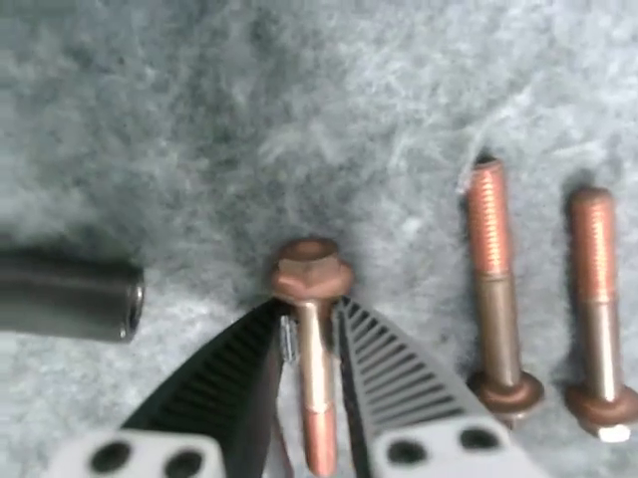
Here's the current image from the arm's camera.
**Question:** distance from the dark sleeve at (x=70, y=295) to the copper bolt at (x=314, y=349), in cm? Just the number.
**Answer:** 6.2

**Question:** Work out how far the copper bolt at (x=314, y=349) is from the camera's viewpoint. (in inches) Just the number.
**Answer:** 4.6

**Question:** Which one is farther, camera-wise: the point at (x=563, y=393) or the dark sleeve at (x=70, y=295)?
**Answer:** point at (x=563, y=393)

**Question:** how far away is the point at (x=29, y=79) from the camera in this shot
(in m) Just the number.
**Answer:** 0.098

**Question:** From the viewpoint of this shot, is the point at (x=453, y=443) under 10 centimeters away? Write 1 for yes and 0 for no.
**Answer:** 1

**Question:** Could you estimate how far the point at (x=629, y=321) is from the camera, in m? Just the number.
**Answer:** 0.132

